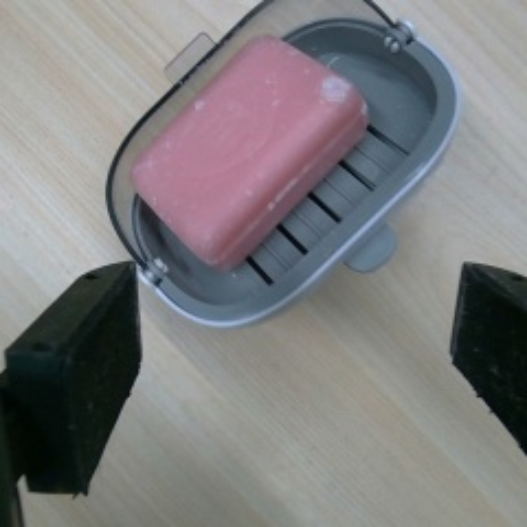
the pink soap width (real) (centimetres) = 5
the pink soap span (centimetres) = 7
